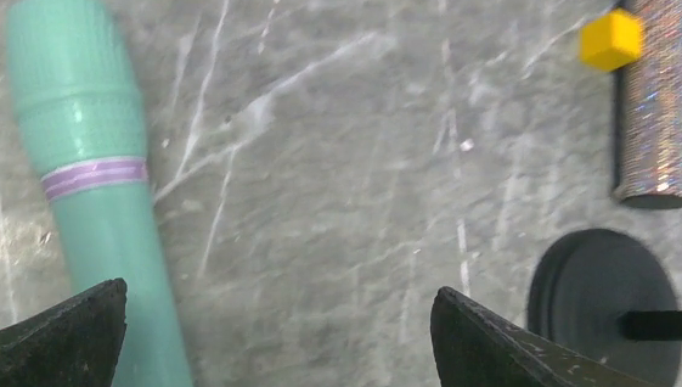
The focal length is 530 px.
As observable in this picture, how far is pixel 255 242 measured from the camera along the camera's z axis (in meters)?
0.234

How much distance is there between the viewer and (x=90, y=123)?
0.171m

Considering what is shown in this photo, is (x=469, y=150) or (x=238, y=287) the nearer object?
(x=238, y=287)

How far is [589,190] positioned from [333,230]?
0.182 metres

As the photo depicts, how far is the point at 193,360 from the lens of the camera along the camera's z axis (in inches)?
8.31

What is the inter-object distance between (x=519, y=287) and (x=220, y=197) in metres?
0.176

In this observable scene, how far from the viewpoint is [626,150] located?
344 millimetres

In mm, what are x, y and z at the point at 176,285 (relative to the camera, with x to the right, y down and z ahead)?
(-69, 39, 214)

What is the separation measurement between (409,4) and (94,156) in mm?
200

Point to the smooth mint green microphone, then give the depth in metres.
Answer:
(89,179), 0.170 metres

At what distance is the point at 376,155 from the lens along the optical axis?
273 millimetres

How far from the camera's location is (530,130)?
0.326 m

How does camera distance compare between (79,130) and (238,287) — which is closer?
(79,130)

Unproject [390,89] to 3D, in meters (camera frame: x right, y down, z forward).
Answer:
(0.026, -0.054, 0.285)

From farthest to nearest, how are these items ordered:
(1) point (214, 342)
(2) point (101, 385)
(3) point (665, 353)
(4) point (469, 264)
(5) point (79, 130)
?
1. (3) point (665, 353)
2. (4) point (469, 264)
3. (1) point (214, 342)
4. (5) point (79, 130)
5. (2) point (101, 385)

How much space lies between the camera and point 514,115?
1.061ft

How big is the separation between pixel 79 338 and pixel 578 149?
31.6cm

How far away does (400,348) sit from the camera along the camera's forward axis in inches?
10.13
